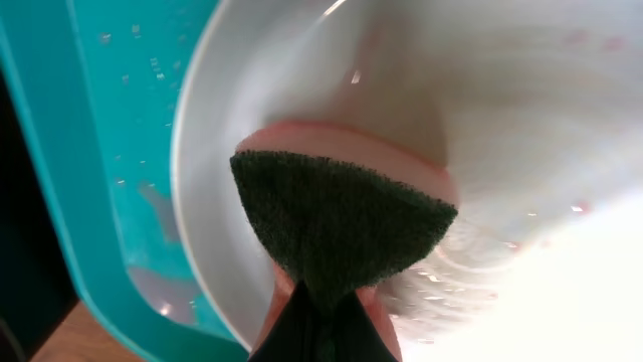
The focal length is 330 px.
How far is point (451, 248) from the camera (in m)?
0.11
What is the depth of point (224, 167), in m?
0.11
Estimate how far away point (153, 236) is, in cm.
14.1
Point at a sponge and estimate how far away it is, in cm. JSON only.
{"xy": [349, 202], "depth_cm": 7.6}
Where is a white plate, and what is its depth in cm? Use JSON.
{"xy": [523, 68], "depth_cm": 8.2}
